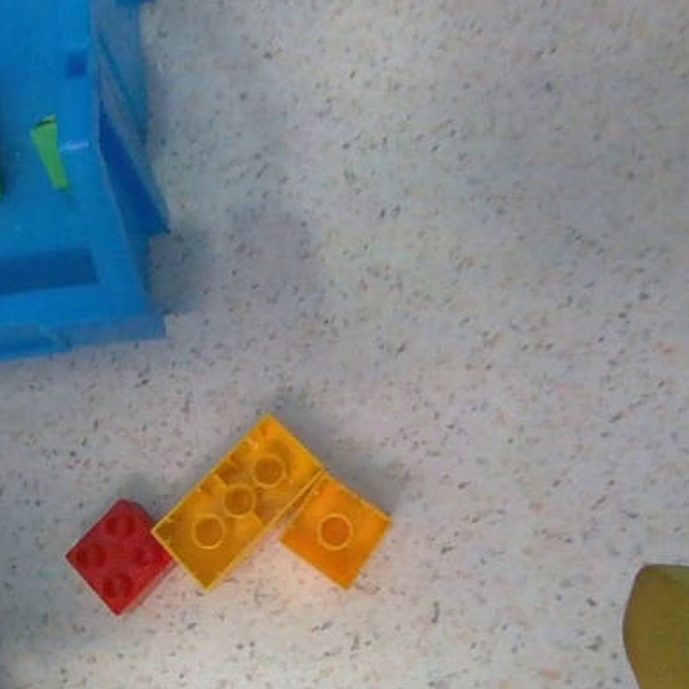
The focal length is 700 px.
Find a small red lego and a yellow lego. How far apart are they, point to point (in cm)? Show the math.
Small red lego: pixel (116, 556), depth: about 26.9 cm
Yellow lego: pixel (334, 532), depth: about 26.0 cm
Offset across the image: about 8.4 cm
Depth offset = 26.9 - 26.0 = 0.9 cm
Straight-line distance = sqrt(offset across the image^2 + depth offset^2) = sqrt(8.4^2 + 0.9^2) = 8.4 cm
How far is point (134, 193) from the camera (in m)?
0.28
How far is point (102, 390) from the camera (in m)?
0.31
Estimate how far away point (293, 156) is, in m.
0.33
